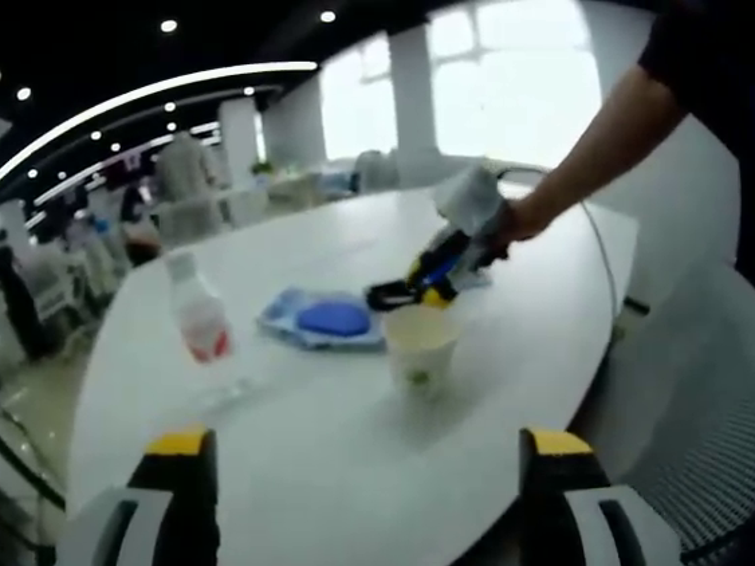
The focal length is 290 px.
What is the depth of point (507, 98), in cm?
175.7
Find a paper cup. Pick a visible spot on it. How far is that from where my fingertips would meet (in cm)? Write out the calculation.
Where the fingertips would meet: pixel (358, 425), depth ≈ 12.4 cm
Paper cup: pixel (423, 334), depth ≈ 27.9 cm
Ahead = object depth - fingertip depth = 27.9 - 12.4 = 15.5 cm
Right of the fingertips ≈ 6.1 cm
Down from the fingertips ≈ -3.2 cm
Distance = sqrt(ahead^2 + right^2 + down^2) = sqrt(15.5^2 + 6.1^2 + (-3.2)^2) = 17.0 cm
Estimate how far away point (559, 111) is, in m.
1.45
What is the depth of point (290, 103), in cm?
422.3
